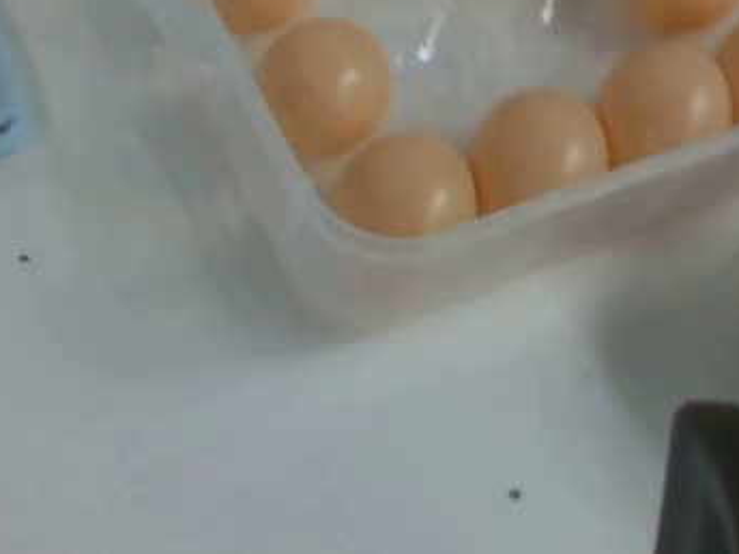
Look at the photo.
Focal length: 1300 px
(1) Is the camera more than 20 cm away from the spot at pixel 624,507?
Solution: yes
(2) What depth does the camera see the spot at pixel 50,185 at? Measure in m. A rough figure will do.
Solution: 0.40 m
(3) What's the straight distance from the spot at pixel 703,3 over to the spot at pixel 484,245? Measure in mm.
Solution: 140 mm
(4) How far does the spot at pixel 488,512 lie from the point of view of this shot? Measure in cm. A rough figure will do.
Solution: 37 cm
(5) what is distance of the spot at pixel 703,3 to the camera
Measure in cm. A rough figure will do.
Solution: 44 cm
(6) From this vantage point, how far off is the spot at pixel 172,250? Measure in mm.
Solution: 398 mm
